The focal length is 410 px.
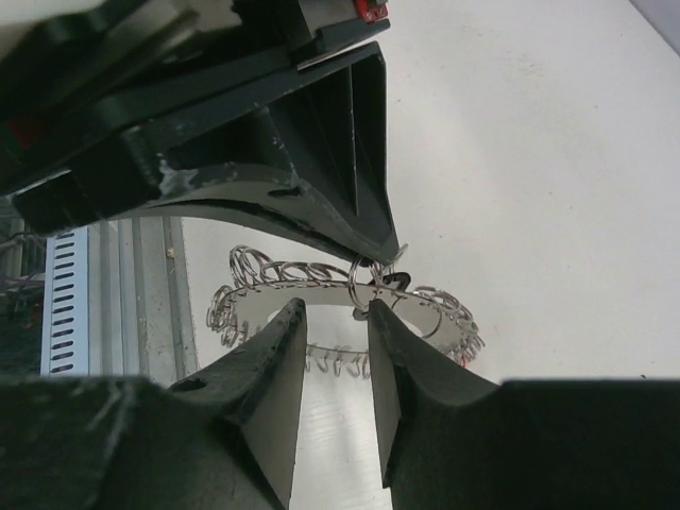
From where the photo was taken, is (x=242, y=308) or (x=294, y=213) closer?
(x=294, y=213)

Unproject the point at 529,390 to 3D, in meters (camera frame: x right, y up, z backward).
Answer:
(0.015, -0.011, -0.034)

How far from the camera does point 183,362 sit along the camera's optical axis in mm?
358

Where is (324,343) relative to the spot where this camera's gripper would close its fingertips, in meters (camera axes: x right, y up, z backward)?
(-0.014, -0.059, -0.219)

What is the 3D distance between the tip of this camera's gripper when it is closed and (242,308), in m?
0.077

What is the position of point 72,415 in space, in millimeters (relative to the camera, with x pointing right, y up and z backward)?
(-21, -12, -32)

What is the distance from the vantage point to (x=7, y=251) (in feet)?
1.311

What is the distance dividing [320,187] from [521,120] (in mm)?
471

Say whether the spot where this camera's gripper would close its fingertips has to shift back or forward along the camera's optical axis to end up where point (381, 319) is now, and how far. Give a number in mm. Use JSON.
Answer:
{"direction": "back", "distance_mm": 29}

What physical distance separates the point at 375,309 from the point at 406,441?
0.063 meters

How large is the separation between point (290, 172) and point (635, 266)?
1.490 ft

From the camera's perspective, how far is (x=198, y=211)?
0.114 meters

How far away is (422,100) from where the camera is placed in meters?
0.513

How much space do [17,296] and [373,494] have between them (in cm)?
36.0

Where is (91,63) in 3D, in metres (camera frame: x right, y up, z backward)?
(-0.039, 0.030, -0.063)

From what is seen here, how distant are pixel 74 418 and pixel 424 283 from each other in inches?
15.07

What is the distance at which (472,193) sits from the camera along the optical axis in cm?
45.3

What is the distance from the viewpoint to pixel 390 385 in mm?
86

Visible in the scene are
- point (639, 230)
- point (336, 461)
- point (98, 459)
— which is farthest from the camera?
point (639, 230)

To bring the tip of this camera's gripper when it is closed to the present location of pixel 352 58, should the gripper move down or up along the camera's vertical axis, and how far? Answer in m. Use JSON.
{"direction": "up", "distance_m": 0.074}

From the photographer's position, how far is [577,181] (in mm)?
469

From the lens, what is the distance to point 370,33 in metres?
0.116

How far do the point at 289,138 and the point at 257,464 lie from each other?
8.3 centimetres

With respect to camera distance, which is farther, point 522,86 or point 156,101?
point 522,86

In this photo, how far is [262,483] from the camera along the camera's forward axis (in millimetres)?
70

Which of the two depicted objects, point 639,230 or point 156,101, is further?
point 639,230

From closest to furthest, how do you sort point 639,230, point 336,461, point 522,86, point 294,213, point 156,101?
point 156,101 → point 294,213 → point 336,461 → point 639,230 → point 522,86
